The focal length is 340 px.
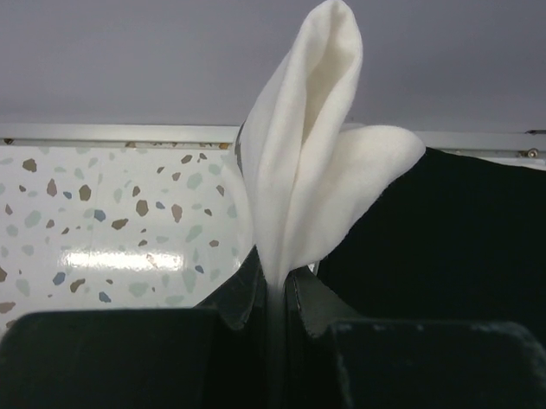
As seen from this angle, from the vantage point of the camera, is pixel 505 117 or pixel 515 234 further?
pixel 505 117

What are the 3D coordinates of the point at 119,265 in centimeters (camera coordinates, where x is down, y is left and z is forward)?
(6.7, 16.9, 37.6)

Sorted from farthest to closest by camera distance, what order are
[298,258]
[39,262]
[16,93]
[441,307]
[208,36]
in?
[39,262], [16,93], [441,307], [208,36], [298,258]

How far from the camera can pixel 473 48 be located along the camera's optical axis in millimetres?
245

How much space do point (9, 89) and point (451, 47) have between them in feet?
1.305

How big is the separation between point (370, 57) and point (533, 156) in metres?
0.266

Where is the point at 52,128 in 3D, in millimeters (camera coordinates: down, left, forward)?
(-90, 261, 404)

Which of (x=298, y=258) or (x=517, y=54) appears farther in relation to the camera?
(x=517, y=54)

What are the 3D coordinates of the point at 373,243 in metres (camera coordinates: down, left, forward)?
(0.038, -0.097, 0.326)

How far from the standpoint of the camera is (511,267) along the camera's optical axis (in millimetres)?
314

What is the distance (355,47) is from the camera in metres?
0.117

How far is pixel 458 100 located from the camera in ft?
1.065

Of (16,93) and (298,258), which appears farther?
(16,93)

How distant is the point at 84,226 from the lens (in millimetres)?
385

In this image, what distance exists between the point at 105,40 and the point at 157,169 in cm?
16.2

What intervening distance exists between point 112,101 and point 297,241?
1.043 feet

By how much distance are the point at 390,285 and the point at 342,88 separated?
252mm

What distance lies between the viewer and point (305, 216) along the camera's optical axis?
0.113 metres

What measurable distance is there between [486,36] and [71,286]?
17.60 inches

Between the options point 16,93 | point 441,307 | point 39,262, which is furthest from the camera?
point 39,262

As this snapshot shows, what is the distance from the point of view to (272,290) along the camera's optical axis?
103 millimetres

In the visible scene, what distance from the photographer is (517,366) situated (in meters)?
0.030

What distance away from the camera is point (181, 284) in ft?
1.210
